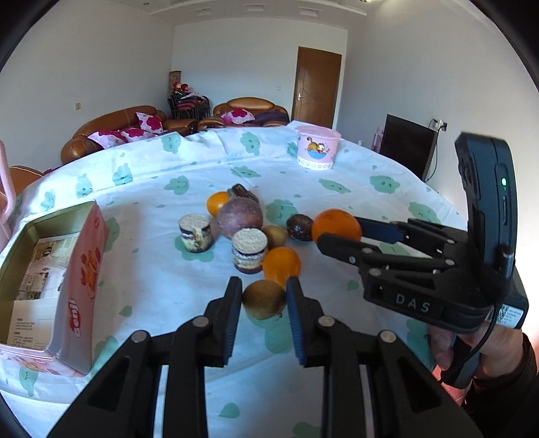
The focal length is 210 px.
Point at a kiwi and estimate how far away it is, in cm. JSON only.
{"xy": [264, 298], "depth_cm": 11.5}
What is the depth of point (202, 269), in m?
0.190
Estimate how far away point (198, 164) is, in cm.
38.7
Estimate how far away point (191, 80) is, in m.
3.201
